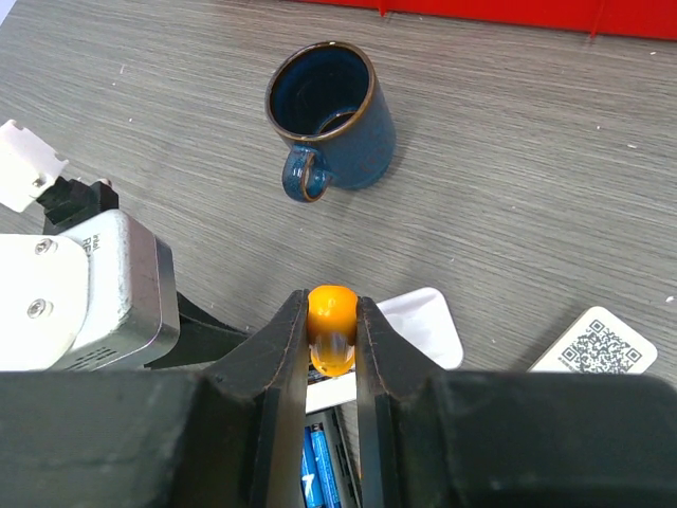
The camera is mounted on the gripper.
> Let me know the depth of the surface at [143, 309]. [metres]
0.11 metres
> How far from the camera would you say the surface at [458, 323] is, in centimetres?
24 centimetres
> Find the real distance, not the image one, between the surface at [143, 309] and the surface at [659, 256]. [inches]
10 inches
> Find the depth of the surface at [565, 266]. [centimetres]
23 centimetres
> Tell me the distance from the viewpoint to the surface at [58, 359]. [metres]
0.10 metres
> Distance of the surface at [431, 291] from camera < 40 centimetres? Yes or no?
yes
